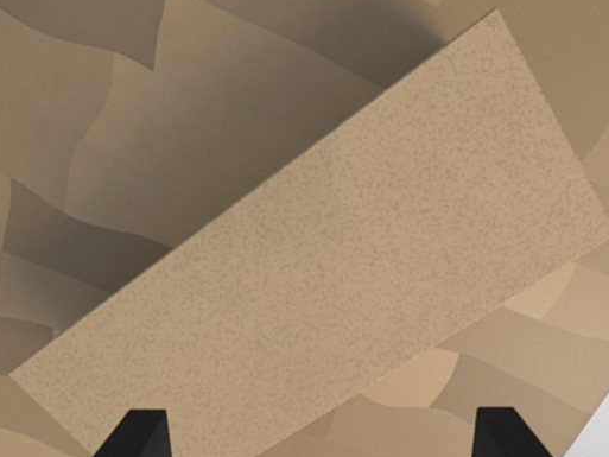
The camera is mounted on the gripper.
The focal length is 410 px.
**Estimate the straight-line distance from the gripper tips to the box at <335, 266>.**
77 millimeters.

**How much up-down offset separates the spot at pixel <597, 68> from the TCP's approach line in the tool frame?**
102 millimeters up.

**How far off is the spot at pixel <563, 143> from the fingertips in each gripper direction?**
88 millimeters right, 68 millimeters up, 73 millimeters forward.

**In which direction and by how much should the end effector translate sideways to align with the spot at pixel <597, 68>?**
131 millimeters right.

